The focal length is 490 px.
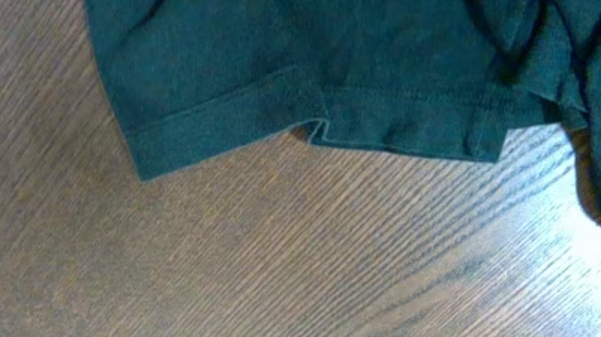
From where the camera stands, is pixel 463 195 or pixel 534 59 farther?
pixel 463 195

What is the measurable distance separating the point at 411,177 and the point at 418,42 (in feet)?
0.184

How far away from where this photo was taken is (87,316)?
9.18 inches

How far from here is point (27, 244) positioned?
228 millimetres

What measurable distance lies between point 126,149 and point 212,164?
0.133 ft

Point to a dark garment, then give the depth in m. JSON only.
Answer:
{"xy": [382, 35], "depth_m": 0.205}

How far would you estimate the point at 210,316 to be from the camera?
23.1cm

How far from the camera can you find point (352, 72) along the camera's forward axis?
208mm

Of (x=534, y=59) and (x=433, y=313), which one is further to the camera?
(x=433, y=313)

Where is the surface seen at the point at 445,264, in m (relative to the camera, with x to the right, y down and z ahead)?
(0.065, 0.043, 0.222)

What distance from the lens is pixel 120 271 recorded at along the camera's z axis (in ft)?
0.750

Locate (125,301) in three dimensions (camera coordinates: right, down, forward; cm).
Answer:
(-8.7, 6.6, 23.1)

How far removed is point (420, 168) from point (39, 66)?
17.7 cm

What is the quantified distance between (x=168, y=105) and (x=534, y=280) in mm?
180

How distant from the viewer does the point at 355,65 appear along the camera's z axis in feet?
0.680

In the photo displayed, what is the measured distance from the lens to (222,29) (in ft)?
0.668

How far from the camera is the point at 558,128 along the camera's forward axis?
8.35 inches
